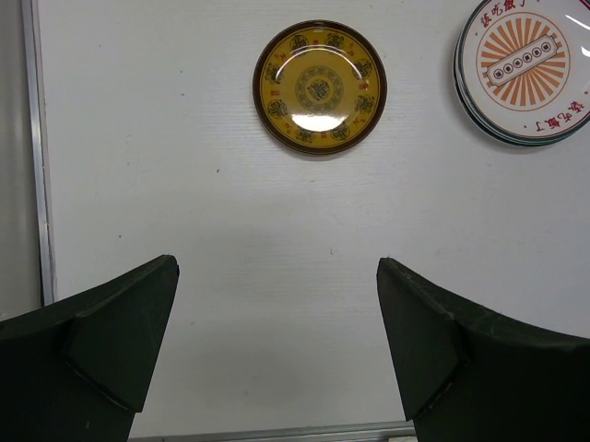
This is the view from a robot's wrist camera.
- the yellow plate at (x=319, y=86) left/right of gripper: right
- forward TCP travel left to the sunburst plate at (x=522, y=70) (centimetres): 31.7
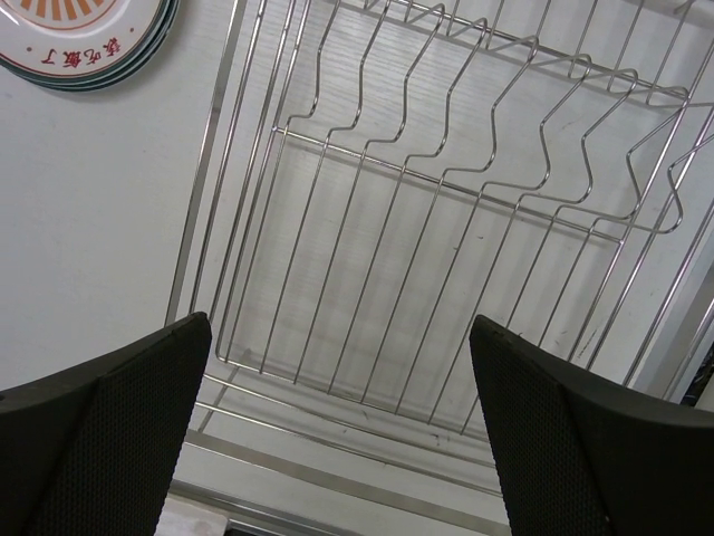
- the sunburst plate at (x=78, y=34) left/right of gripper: left
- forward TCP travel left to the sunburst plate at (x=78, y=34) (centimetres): 26.2
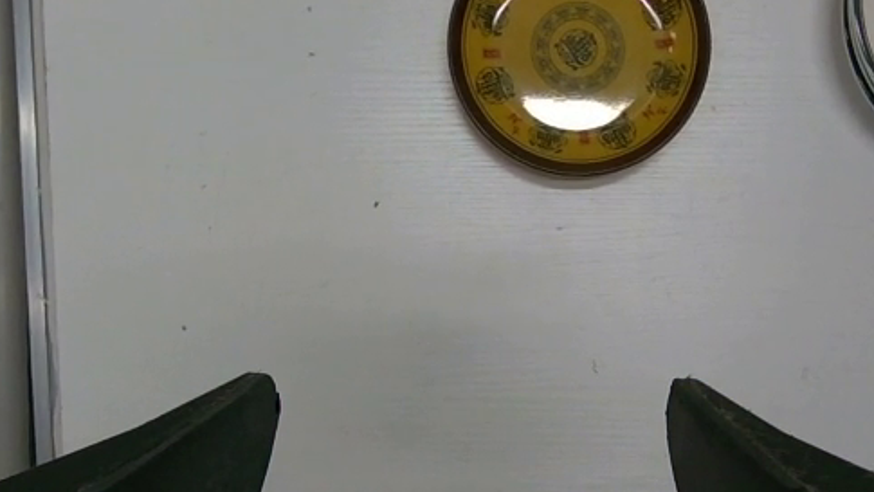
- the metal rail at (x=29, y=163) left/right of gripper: left
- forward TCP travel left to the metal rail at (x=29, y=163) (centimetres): 25.4
